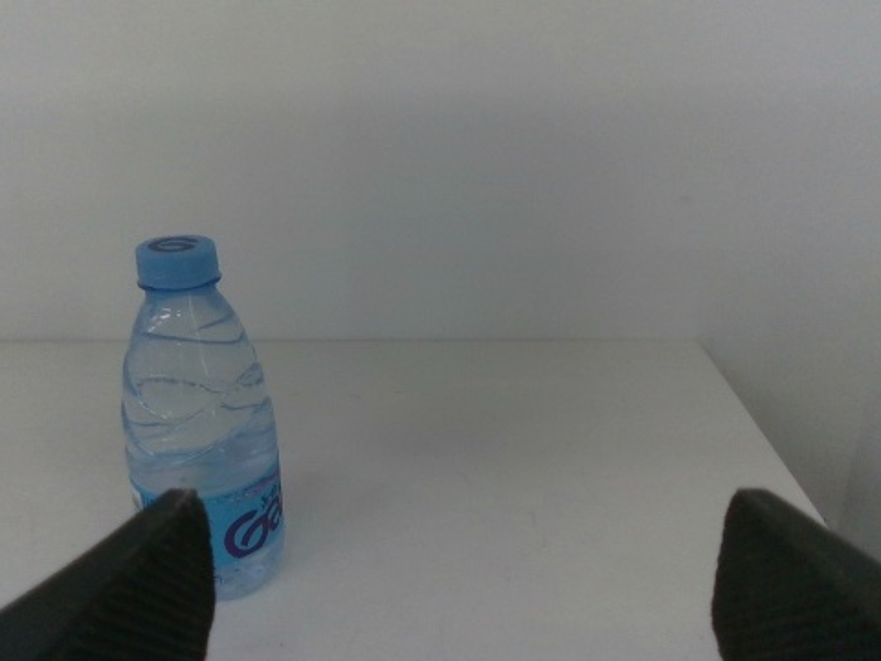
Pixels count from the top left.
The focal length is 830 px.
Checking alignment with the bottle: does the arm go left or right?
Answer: Left
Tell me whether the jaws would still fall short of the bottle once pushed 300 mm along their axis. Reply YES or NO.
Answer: NO
